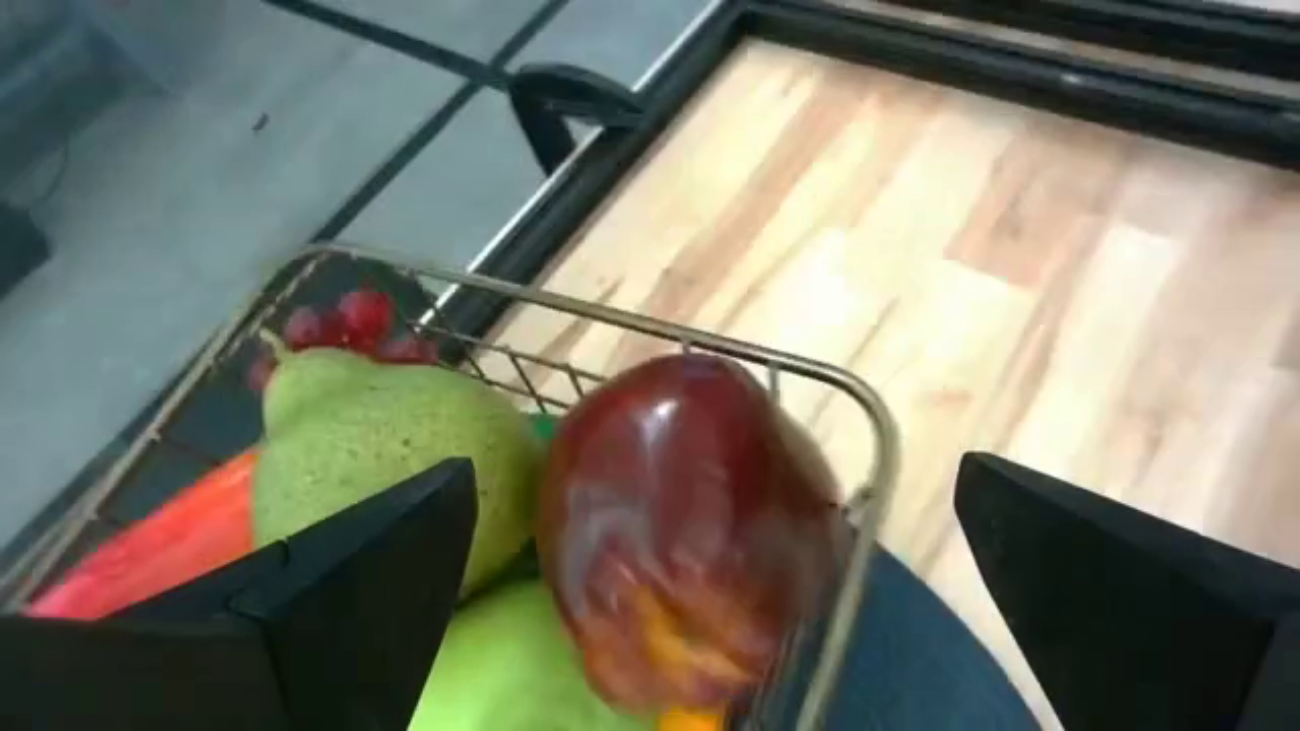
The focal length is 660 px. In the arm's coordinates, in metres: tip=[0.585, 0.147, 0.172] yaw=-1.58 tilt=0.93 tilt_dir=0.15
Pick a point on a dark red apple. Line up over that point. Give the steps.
Dark red apple: at (681, 506)
Where the gripper would land: (735, 537)
Error right in the image ~ -0.011 m
Error up in the image ~ 0.007 m
Image right, in the arm's axes = (cos(yaw), sin(yaw)) = (cos(-1.58), sin(-1.58)) = (-0.009, -1.000)
Image up, in the arm's axes = (-sin(yaw), cos(yaw)) = (1.000, -0.009)
Move = error right * image right + error up * image up = -0.011 * (-0.009, -1.000) + 0.007 * (1.000, -0.009) = (0.007, 0.011) m
Target = tip + move = (0.585, 0.147) + (0.007, 0.011) = (0.592, 0.158) m
Distance to move = sqrt(0.007**2 + 0.011**2) = 0.013 m
Lined up to begin with (within 0.02 m)? 0.013 < 0.02, so yes
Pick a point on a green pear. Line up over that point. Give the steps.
Green pear: at (386, 439)
Where the gripper would land: (735, 537)
Error right in the image ~ -0.084 m
Error up in the image ~ 0.030 m
Image right, in the arm's axes = (cos(yaw), sin(yaw)) = (cos(-1.58), sin(-1.58)) = (-0.009, -1.000)
Image up, in the arm's axes = (-sin(yaw), cos(yaw)) = (1.000, -0.009)
Move = error right * image right + error up * image up = -0.084 * (-0.009, -1.000) + 0.030 * (1.000, -0.009) = (0.031, 0.084) m
Target = tip + move = (0.585, 0.147) + (0.031, 0.084) = (0.616, 0.231) m
Distance to move = sqrt(0.031**2 + 0.084**2) = 0.090 m
Lined up to begin with (within 0.02 m)? 0.090 >= 0.02, so no
